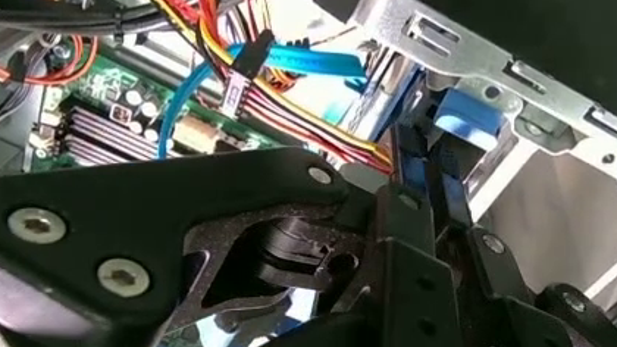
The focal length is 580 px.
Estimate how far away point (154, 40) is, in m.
0.31
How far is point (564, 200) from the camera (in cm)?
25.4
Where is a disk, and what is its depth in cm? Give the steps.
Position in the image: (464, 122)
Opposite edges: (439, 103), (498, 133)
Size in pixels = √((498 - 439)² + (133 - 103)²) = 66 px
True size ≈ 1.7 cm
Distance = focal length × true size / size in pixels = 580 × 1.7 / 66 = 14.9 cm
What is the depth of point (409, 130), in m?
0.16
